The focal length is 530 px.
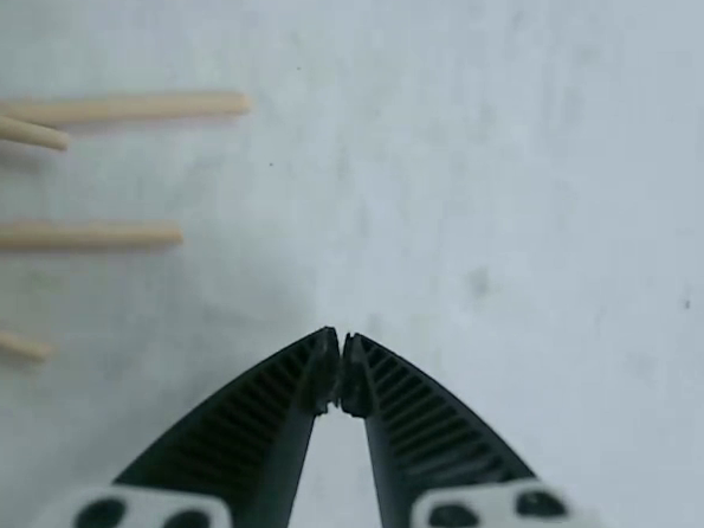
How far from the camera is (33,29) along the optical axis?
0.130 meters

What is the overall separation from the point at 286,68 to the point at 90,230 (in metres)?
0.067

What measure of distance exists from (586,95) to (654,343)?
87 mm

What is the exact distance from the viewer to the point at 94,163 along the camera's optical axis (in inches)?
5.31

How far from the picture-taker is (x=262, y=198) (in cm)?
14.6

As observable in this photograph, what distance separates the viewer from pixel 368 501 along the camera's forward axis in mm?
150

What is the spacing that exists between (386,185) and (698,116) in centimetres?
12.2

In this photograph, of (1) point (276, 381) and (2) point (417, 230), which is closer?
(1) point (276, 381)

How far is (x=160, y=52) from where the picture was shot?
140mm

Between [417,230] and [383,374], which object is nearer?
[383,374]

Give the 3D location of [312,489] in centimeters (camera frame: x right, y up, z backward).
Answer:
(-1.1, -6.1, -14.6)

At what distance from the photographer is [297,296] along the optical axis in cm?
14.8

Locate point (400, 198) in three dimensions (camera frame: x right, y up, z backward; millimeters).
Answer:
(14, 19, -157)

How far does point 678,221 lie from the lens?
185 mm

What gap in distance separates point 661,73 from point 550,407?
0.122 m

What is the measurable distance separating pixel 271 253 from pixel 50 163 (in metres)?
0.057

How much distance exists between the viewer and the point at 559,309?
0.171m

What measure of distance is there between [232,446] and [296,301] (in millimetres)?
59

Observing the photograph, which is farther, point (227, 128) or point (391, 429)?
point (227, 128)

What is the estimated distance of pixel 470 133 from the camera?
0.164 metres

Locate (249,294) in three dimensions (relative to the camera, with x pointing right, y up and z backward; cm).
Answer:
(-2.8, -0.8, -14.4)
